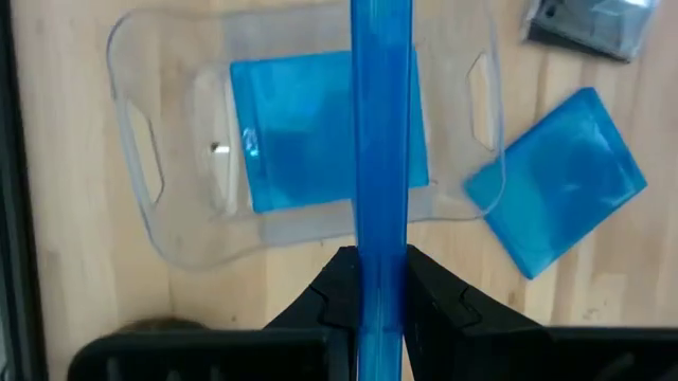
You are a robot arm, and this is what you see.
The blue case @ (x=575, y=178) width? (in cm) 17.3 centimetres
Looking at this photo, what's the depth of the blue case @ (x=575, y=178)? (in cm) 36.5 centimetres
